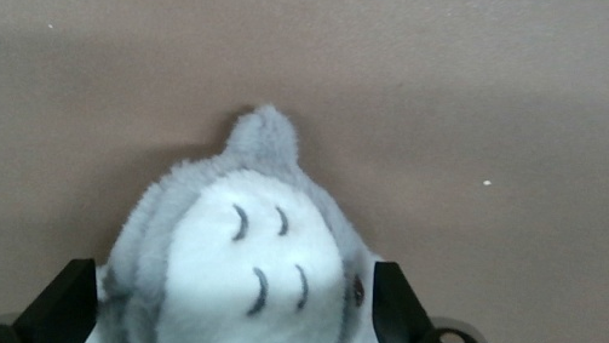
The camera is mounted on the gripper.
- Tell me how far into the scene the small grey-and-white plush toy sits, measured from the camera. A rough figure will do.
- 13 centimeters
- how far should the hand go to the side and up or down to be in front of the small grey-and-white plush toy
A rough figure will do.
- Right by 0 centimeters and up by 2 centimeters
